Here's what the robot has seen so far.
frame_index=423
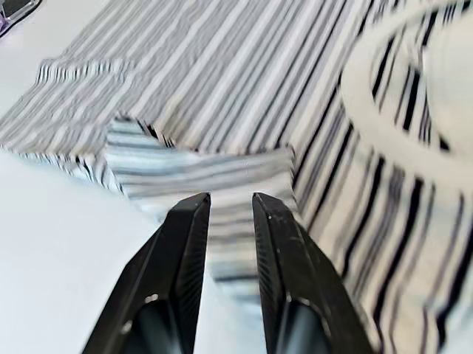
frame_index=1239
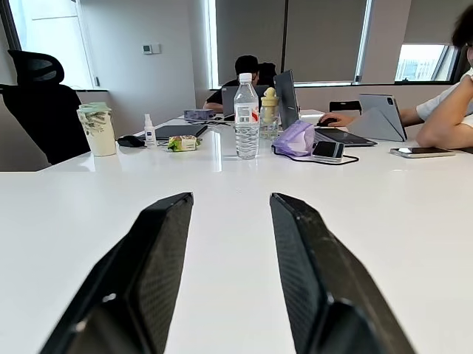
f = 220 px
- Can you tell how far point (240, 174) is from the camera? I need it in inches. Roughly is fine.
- about 21 inches
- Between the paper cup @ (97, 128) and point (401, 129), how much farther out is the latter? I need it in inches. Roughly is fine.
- about 5 inches
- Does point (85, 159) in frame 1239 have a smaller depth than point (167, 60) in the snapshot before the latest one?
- no
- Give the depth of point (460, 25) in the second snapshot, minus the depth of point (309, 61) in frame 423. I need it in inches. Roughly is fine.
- 21 inches
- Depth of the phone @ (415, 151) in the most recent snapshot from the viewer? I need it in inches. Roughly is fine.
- about 24 inches
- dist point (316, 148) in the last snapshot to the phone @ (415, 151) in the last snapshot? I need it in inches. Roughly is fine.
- about 10 inches
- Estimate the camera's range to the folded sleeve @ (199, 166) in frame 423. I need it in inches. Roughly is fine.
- about 6 inches
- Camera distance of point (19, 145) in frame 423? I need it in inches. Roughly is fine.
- about 10 inches
